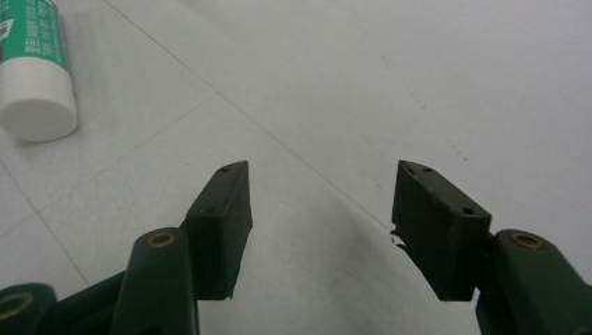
Along the camera's viewing axis, the point at (x=345, y=190) is 13.4 centimetres out.
Ranking the point at (x=67, y=124) and the point at (x=277, y=81) by depth, the farther comes out as the point at (x=277, y=81).
The point at (x=319, y=88) is at a depth of 16.3 centimetres.
Relative to the camera, the point at (x=529, y=179) sits at a depth of 14.4 centimetres.
Between the point at (x=274, y=285) and the point at (x=454, y=278), the more distant from the lens is the point at (x=274, y=285).
The actual distance between the point at (x=345, y=190) and the point at (x=529, y=179) is close to 9.0 centimetres.
Measured in 3D, the distance from the point at (x=274, y=285) to the point at (x=454, y=278) is 6.5 centimetres.
Between the point at (x=277, y=81) and the point at (x=67, y=124), the distance is 9.9 centimetres.
